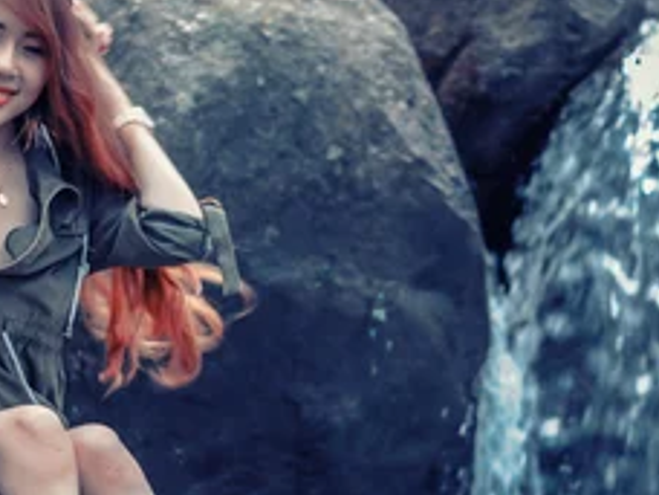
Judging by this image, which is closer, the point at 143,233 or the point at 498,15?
the point at 143,233

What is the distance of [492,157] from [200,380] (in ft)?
5.93

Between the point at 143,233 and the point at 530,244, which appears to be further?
the point at 530,244

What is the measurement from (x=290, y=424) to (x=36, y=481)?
2.73 metres

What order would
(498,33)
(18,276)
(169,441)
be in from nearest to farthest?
(18,276) → (169,441) → (498,33)

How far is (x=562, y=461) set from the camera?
244 inches

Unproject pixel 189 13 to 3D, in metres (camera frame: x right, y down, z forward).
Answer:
(-0.49, -0.81, 6.00)

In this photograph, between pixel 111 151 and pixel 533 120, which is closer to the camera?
pixel 111 151

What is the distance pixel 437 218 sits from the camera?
6023 mm

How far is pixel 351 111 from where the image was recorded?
235 inches

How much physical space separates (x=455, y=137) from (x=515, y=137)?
24cm

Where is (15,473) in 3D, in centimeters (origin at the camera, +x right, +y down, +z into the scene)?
(-57, 41, 307)

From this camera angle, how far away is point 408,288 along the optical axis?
5935 millimetres

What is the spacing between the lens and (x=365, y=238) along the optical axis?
588 cm

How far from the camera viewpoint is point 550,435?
626cm

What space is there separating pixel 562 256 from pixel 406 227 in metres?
0.93

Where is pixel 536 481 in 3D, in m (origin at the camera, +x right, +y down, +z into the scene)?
(0.75, 0.85, 6.19)

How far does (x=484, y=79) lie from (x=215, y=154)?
1.45m

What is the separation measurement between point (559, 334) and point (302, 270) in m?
1.22

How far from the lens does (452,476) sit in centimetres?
606

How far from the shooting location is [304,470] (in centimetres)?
581

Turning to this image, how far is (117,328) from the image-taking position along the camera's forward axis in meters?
3.96

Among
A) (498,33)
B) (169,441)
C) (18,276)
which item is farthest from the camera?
(498,33)
